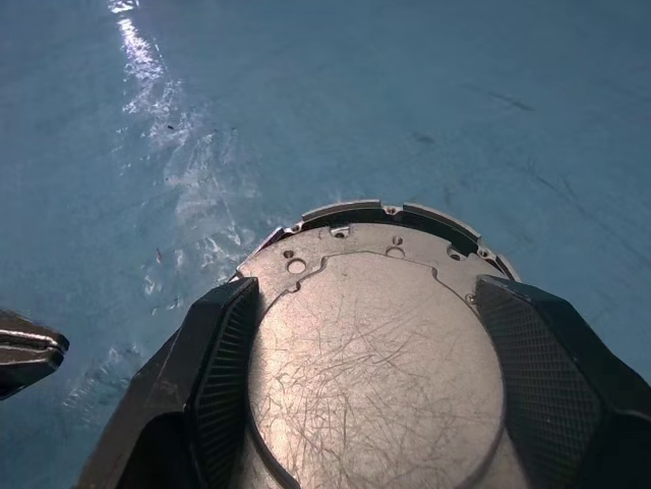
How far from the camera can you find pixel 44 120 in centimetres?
26.0

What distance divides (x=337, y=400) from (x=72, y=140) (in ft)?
0.81

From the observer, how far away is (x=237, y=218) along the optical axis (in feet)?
0.65

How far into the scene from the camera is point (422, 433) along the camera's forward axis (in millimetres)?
78

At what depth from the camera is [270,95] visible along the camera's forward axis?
262 mm

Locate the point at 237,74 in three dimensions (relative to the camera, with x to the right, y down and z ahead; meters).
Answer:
(-0.059, -0.120, 0.280)

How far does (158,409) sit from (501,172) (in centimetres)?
19.7

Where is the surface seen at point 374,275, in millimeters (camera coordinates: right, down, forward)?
(14, 8, 104)

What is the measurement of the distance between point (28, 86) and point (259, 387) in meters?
0.32

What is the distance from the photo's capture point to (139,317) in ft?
0.55

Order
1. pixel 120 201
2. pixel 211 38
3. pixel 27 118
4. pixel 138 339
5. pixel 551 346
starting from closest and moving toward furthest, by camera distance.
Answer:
pixel 551 346
pixel 138 339
pixel 120 201
pixel 27 118
pixel 211 38

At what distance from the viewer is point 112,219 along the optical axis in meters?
0.20

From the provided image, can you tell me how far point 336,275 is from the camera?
0.343 ft

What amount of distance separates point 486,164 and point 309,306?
153mm

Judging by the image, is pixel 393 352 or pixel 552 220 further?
pixel 552 220

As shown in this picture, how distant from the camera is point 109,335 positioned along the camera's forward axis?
16.4 centimetres

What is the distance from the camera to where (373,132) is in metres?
0.23

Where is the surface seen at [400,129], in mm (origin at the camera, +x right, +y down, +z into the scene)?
(46, -66, 231)

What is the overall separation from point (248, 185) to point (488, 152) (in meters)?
0.13

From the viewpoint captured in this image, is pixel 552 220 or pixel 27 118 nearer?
pixel 552 220

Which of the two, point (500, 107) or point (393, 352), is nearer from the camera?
point (393, 352)

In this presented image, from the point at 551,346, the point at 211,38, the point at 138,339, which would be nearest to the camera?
the point at 551,346
